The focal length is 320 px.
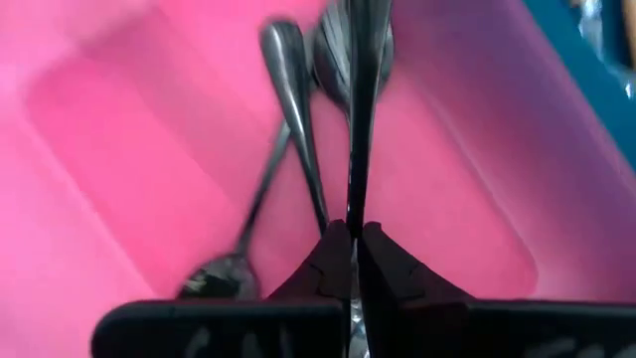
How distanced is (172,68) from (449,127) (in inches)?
5.74

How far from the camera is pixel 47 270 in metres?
0.16

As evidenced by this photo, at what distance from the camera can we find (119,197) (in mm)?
160

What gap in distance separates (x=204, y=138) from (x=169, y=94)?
0.03 metres

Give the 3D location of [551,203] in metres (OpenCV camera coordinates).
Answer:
(0.108, 0.011, 0.148)

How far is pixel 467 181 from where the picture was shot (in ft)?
0.56

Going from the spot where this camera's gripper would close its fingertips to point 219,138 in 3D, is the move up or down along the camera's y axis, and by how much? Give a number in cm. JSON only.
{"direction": "up", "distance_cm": 3.9}

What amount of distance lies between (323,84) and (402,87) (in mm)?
43

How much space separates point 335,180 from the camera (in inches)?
6.48

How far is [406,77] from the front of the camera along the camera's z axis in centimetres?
16.8

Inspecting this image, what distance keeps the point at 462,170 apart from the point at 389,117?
0.05 m

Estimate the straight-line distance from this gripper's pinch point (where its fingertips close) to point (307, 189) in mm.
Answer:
58

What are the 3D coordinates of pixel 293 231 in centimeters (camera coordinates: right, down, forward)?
(-1.2, 2.6, 16.3)

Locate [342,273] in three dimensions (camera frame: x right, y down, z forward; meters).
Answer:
(0.005, 0.020, 0.069)

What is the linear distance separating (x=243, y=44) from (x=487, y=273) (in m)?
0.17

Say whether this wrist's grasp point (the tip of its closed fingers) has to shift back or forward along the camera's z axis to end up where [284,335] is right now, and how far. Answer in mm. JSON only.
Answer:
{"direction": "back", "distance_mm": 73}

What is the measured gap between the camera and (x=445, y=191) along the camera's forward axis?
16.9 centimetres

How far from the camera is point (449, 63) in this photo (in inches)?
5.85

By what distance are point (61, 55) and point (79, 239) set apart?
93mm

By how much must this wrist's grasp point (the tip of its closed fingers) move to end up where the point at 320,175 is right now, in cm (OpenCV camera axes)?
(-0.9, -2.1, 5.5)

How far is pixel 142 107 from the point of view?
0.16 metres

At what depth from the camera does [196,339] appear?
1.44 inches
